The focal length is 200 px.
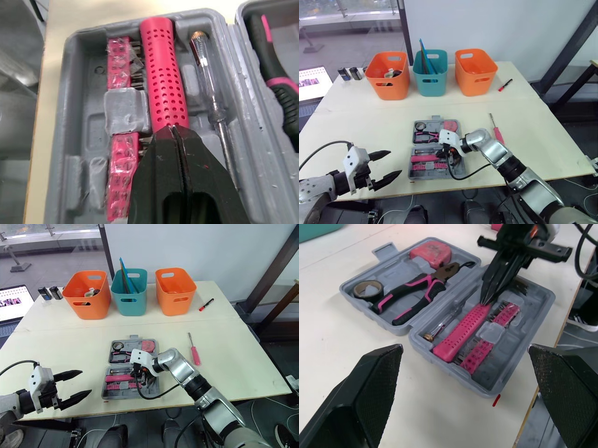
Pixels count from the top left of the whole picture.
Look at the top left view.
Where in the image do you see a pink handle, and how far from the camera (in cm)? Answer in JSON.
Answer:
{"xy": [162, 79], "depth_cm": 12.5}

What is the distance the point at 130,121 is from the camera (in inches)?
4.75

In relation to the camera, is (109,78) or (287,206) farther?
(109,78)

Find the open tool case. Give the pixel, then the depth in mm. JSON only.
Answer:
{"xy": [61, 121], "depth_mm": 131}

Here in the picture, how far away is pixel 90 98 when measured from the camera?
0.147m

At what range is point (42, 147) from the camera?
146 mm

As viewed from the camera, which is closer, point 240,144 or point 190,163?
point 190,163

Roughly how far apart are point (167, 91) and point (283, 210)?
84mm

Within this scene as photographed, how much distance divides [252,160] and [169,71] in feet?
0.232

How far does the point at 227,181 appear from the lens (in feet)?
0.194

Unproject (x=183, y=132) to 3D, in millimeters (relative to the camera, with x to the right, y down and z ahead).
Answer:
(16, 10, 94)

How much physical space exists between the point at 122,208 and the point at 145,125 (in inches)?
1.90

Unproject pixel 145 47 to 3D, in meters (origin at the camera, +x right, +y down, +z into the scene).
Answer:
(-0.003, -0.046, 0.141)

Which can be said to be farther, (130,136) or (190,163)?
(130,136)

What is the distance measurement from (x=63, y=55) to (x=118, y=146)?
8.7 cm

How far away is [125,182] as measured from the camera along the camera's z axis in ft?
0.346

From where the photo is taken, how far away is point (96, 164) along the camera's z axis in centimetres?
11.5

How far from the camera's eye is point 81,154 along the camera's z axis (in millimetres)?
128

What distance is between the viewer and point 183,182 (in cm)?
6.0
